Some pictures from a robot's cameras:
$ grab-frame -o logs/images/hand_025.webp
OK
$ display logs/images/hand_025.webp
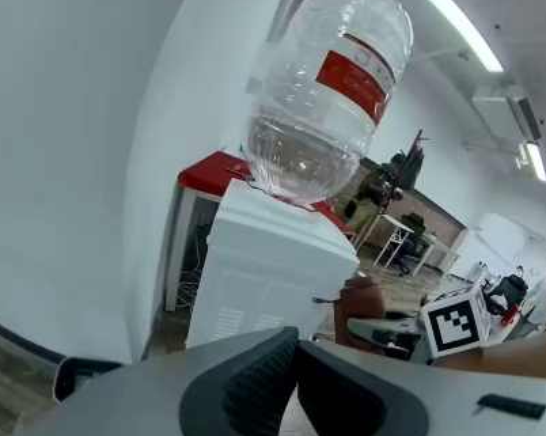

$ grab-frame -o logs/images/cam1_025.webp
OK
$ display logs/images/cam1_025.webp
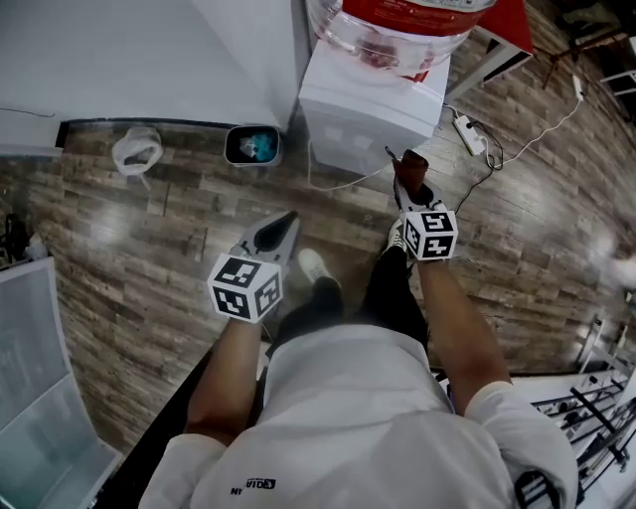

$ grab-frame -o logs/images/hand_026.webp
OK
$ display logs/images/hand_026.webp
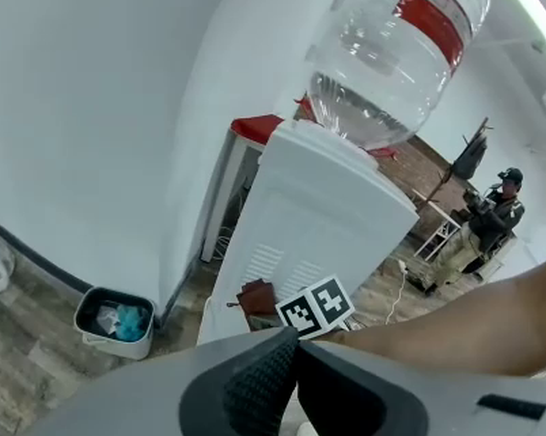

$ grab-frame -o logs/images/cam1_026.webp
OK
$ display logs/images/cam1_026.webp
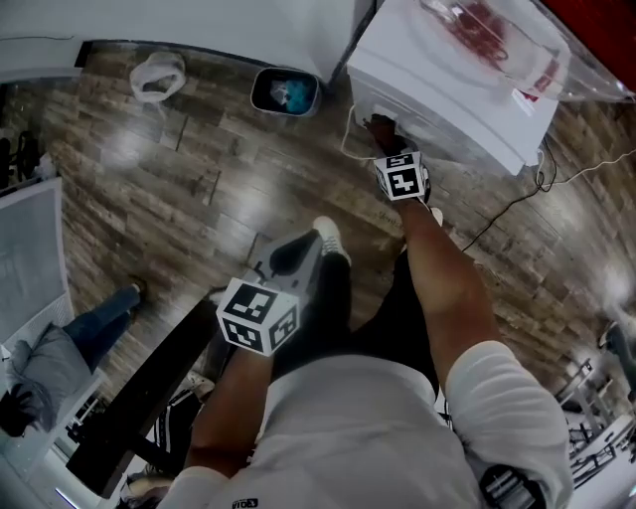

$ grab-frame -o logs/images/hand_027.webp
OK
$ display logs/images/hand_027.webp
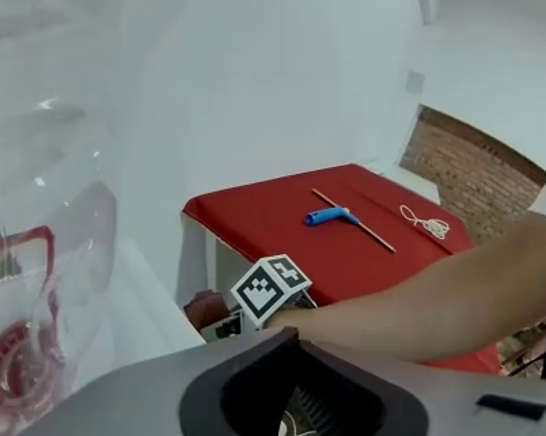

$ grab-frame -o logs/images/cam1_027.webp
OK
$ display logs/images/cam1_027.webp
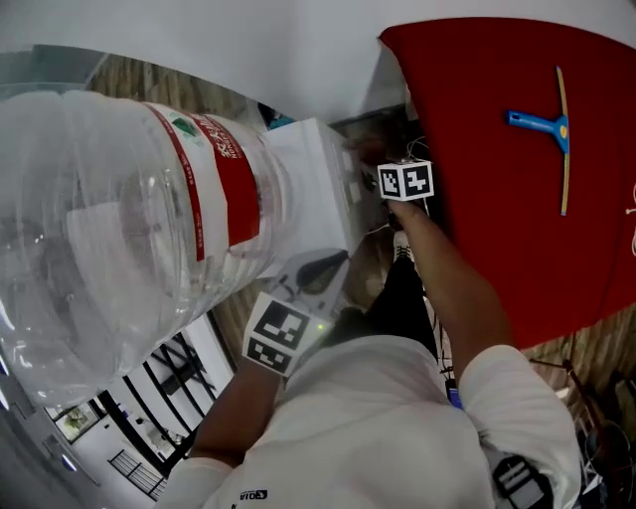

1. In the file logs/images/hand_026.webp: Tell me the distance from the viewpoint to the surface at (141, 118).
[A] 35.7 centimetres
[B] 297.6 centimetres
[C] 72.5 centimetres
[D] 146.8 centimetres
A
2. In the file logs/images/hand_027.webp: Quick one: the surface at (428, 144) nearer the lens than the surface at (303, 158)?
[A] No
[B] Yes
A
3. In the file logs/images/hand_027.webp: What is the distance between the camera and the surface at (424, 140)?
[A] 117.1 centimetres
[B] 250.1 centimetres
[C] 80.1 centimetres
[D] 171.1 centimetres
D
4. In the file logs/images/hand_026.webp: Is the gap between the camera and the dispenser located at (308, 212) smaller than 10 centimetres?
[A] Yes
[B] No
B
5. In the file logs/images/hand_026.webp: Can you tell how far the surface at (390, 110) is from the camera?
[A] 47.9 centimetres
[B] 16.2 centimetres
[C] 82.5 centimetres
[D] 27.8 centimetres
D
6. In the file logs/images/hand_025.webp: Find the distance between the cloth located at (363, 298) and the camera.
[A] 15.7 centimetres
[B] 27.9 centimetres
B
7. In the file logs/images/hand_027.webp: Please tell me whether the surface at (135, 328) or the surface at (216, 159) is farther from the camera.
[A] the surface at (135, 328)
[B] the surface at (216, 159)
B
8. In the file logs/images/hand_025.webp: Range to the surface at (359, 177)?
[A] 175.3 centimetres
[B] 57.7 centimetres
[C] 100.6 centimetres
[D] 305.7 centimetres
D
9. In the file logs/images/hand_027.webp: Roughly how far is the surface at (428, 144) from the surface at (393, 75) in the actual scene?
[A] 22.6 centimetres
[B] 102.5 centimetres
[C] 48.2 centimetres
B
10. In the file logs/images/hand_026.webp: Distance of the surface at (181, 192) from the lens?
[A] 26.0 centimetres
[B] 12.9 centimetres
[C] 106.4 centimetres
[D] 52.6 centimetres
D
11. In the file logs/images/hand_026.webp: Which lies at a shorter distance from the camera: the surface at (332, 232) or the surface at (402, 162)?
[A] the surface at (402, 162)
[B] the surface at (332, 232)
B
